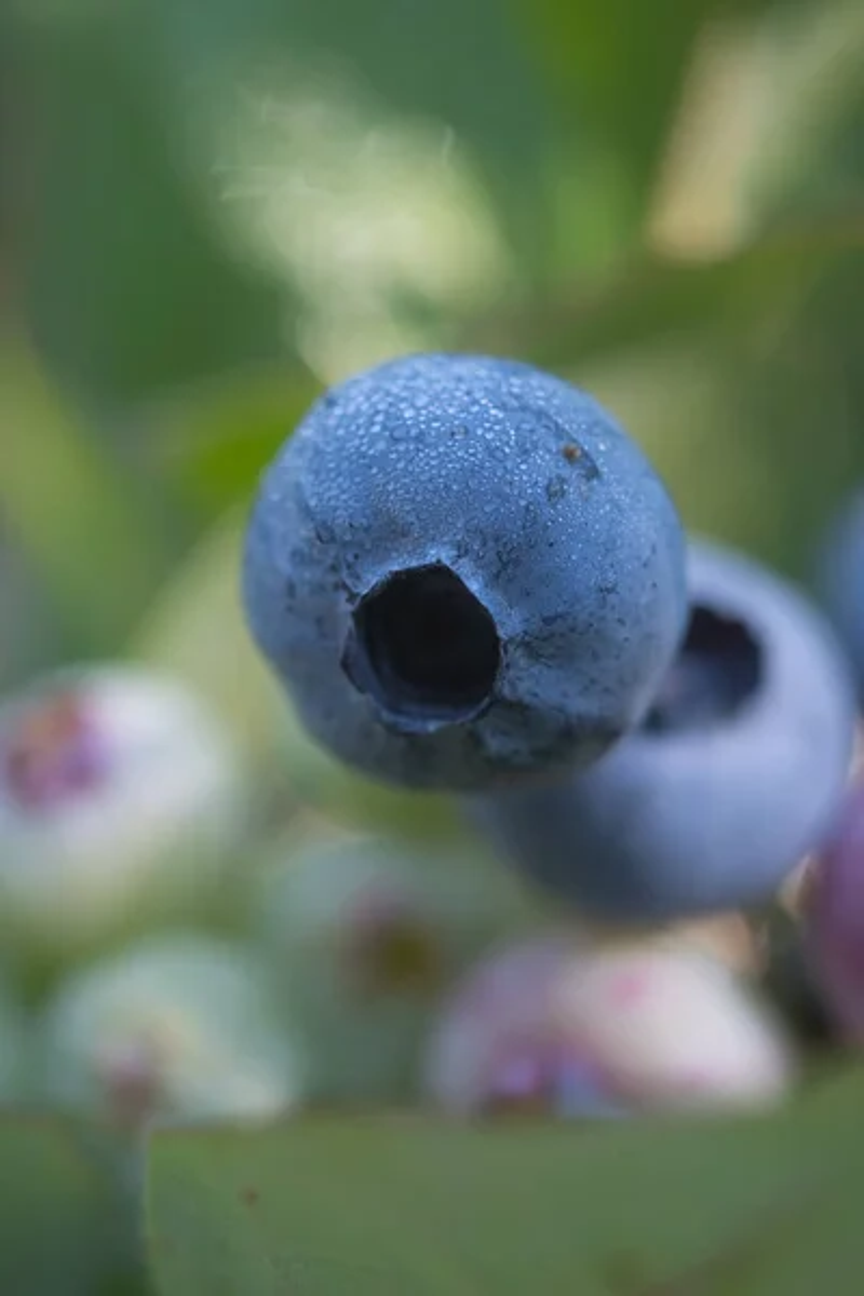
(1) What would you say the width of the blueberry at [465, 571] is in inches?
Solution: I'd estimate 0.6 in.
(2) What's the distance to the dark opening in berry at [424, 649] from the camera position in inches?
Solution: The dark opening in berry at [424, 649] sits about 3.7 in away.
